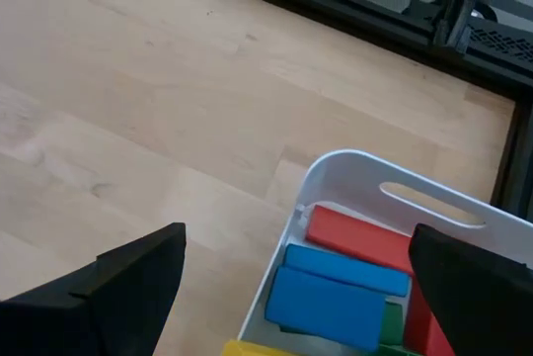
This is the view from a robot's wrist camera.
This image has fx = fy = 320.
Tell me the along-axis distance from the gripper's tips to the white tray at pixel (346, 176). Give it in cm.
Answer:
7.1
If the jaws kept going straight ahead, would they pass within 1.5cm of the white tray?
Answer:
No.
